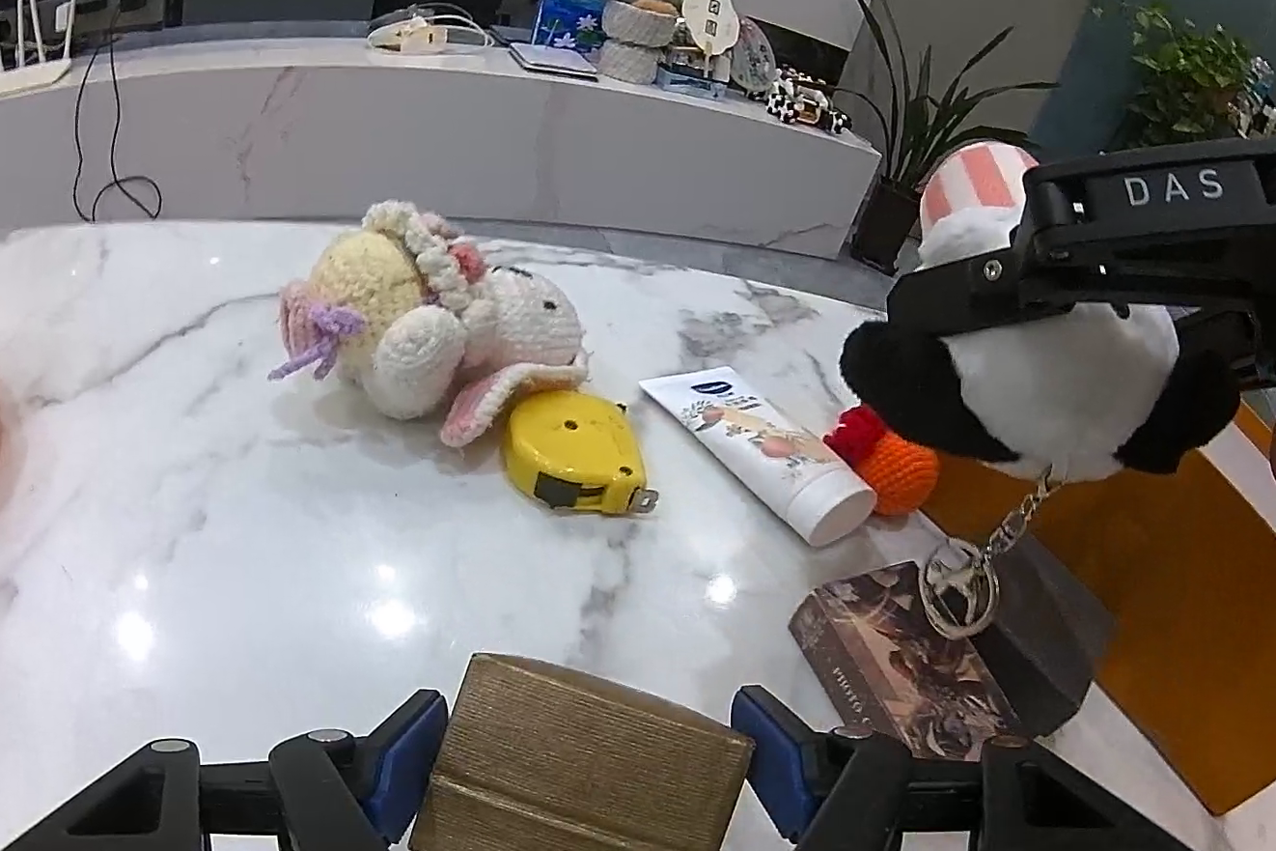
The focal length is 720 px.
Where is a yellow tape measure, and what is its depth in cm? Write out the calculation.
Pixel: (574, 455)
Endpoints: (502, 452), (640, 452)
Size in pixels = 640 - 502 = 138 px
Physical size ~ 5.1 cm
Depth = focal length * physical size / size in pixels = 720 * 5.1 / 138 = 26.6 cm
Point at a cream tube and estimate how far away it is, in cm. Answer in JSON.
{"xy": [767, 445], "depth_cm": 28.9}
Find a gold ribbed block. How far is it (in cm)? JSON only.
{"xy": [584, 793], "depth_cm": 12.1}
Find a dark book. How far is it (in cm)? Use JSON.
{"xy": [912, 667], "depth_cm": 22.6}
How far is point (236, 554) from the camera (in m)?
0.219
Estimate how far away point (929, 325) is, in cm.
15.5
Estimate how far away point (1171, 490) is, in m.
0.225
